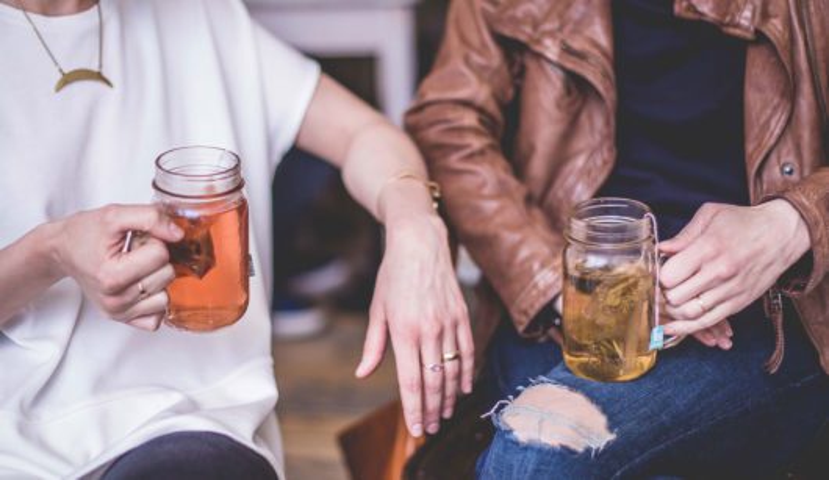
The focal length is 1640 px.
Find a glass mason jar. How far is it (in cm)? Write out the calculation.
Pixel: (205, 236)
Edge pixels: (199, 147), (211, 329)
Size in pixels = √((211 - 199)² + (329 - 147)²) = 182 px
Actual size ≈ 13.3 cm
Distance from the camera = focal length × actual size / size in pixels = 1640 × 13.3 / 182 = 119.8 cm
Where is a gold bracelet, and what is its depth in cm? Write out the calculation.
Pixel: (418, 179)
Edge pixels: (383, 185), (440, 189)
Size in pixels = √((440 - 383)² + (189 - 185)²) = 57 px
Actual size ≈ 4.8 cm
Distance from the camera = focal length × actual size / size in pixels = 1640 × 4.8 / 57 = 138.1 cm
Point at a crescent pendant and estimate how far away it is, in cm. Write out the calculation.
Pixel: (82, 78)
Edge pixels: (58, 80), (105, 77)
Size in pixels = √((105 - 58)² + (80 - 77)²) = 47 px
Actual size ≈ 3.7 cm
Distance from the camera = focal length × actual size / size in pixels = 1640 × 3.7 / 47 = 129.1 cm
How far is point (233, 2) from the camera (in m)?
1.41
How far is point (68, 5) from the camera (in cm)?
130.7
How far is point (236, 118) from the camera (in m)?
1.41
